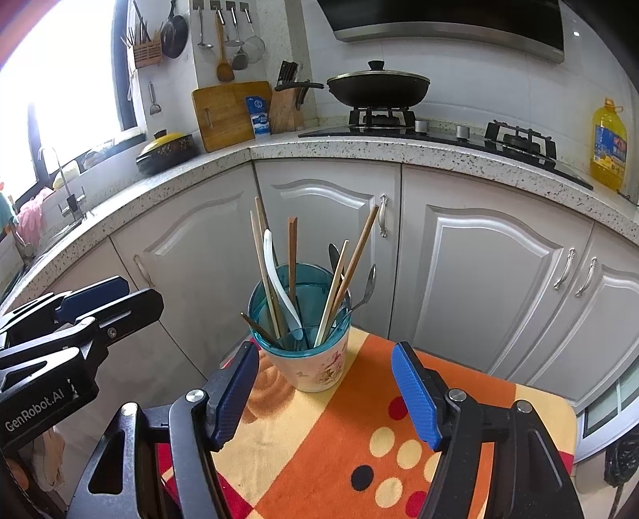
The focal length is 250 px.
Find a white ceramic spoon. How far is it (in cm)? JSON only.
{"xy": [289, 312], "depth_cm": 30.5}
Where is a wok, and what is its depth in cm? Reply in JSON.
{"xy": [376, 87], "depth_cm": 49.6}
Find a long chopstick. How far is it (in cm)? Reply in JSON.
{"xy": [327, 314], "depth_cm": 26.5}
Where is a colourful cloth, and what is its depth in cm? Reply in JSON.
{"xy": [342, 451], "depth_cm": 25.3}
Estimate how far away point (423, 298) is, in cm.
62.7
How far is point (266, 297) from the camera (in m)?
0.31
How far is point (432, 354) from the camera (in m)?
0.73
